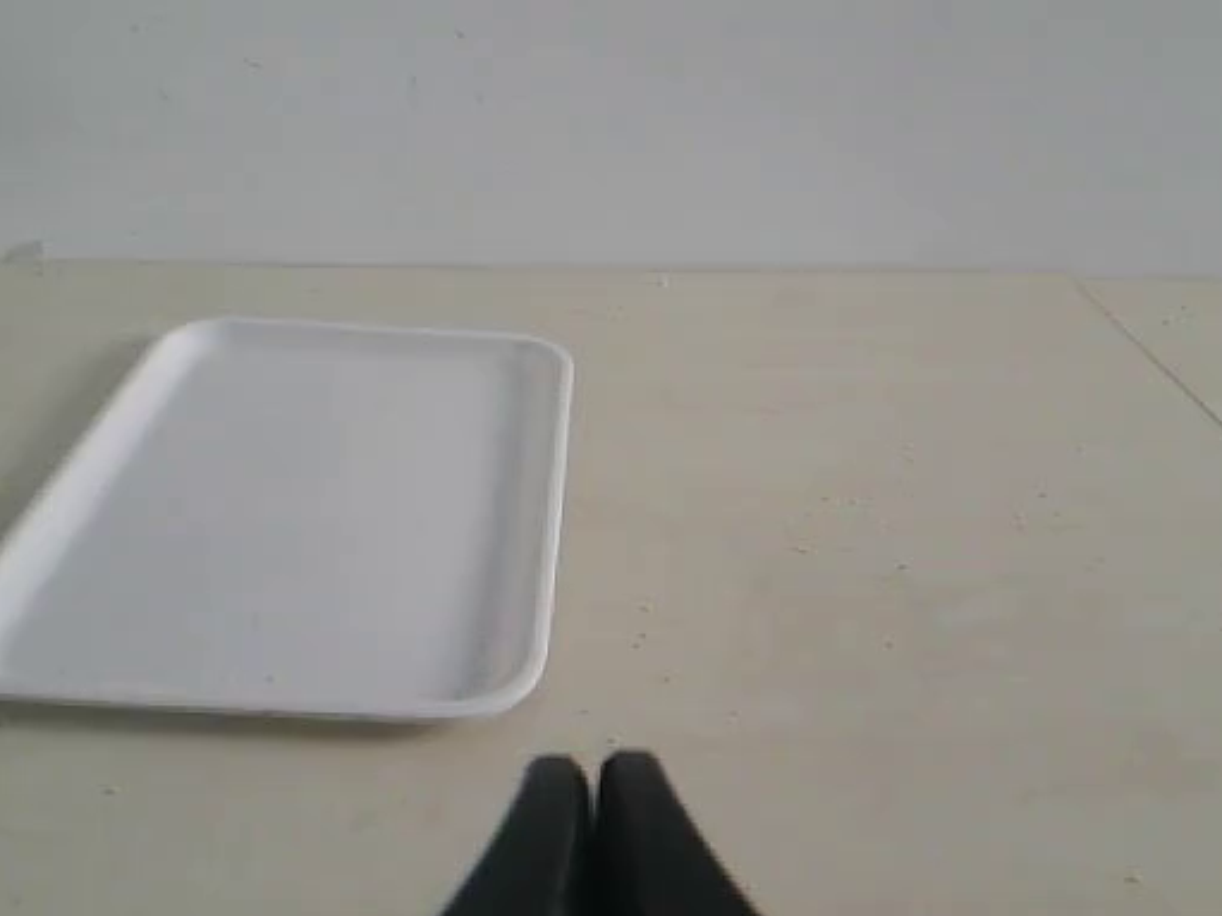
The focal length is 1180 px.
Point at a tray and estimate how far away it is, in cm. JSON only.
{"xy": [302, 520], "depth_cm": 45.9}
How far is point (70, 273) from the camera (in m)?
0.635
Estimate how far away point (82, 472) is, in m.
0.470
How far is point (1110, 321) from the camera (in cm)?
64.6
